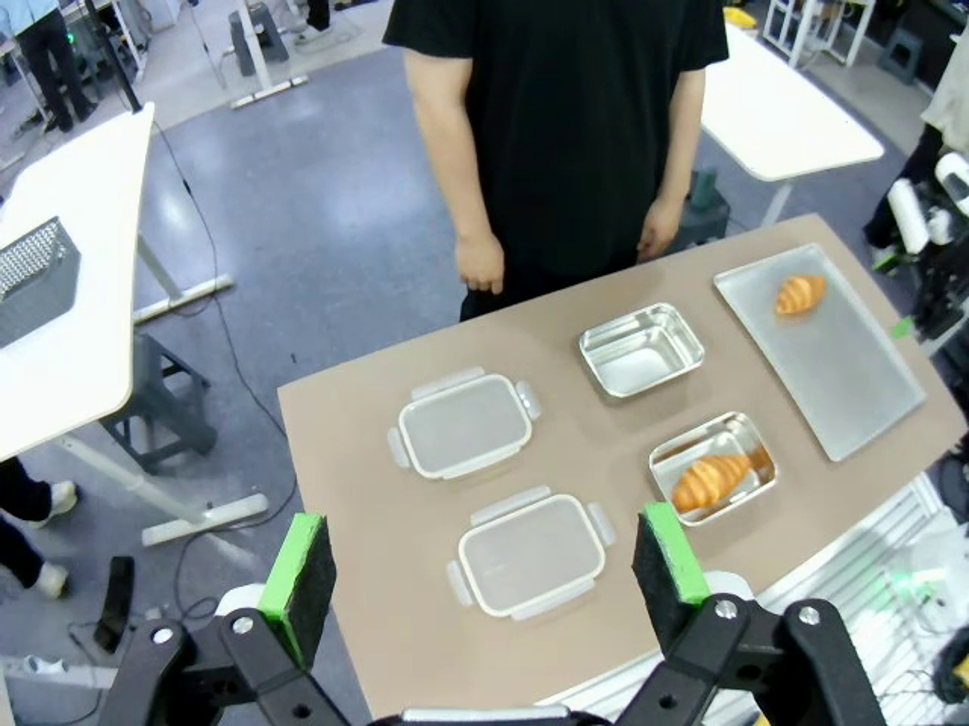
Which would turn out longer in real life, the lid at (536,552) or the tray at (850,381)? The tray
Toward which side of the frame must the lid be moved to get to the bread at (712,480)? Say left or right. Right
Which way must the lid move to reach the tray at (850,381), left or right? Right
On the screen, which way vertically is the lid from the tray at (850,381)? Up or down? Down
